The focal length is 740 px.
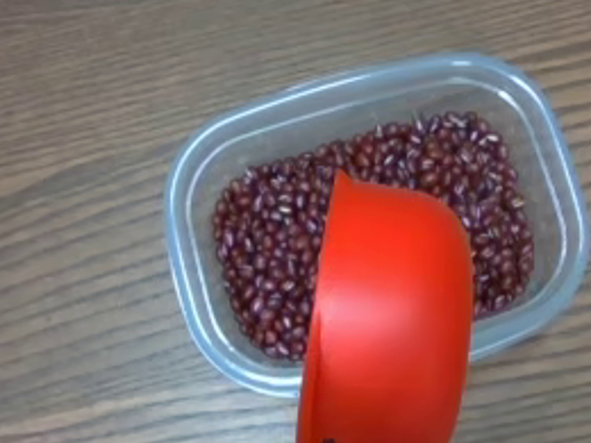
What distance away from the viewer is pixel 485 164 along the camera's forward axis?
0.318 metres

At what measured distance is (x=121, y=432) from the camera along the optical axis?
13.60 inches

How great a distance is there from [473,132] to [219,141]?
0.360 ft

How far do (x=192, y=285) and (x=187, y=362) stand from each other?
0.078m

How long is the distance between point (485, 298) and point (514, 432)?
0.071 m

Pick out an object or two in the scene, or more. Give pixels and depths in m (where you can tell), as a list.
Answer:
- orange-red scoop [392, 339]
- beans [269, 251]: 0.316 m
- clear tub [562, 216]

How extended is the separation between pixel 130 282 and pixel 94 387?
0.053 m

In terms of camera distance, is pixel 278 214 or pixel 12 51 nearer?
pixel 278 214

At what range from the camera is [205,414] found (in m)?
0.344

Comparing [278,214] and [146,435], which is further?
[146,435]

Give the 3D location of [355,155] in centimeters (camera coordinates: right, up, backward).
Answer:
(2.6, 2.8, -32.3)

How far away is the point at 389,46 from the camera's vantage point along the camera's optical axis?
0.378 meters

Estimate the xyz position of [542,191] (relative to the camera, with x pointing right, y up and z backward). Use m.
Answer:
(0.100, 0.012, -0.296)

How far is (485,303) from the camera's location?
1.003 feet

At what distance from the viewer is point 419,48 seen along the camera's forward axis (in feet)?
1.234

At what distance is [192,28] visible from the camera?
1.281ft

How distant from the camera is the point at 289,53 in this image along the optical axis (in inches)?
15.05

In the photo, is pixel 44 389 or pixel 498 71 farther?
pixel 44 389
